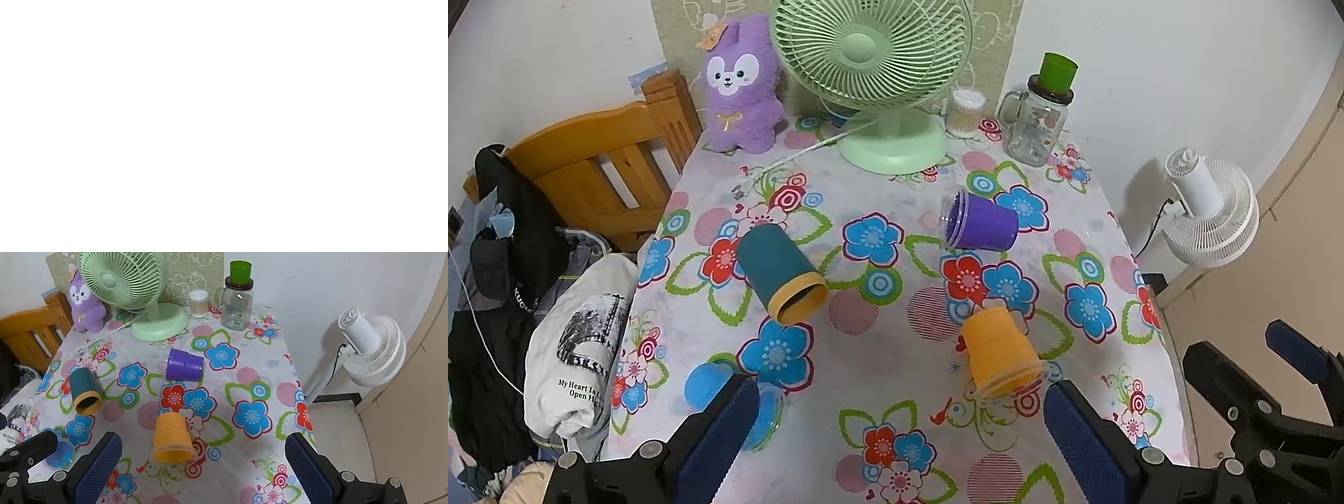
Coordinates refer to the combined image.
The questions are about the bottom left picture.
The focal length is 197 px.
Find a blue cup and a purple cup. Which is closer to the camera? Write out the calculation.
Blue cup: at (61, 455), depth: about 32.3 cm
Purple cup: at (185, 365), depth: about 39.5 cm
Comparison: 32.3 < 39.5
Closer to the camera: blue cup
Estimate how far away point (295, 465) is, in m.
0.095
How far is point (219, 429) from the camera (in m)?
0.365
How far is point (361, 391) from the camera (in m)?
1.073
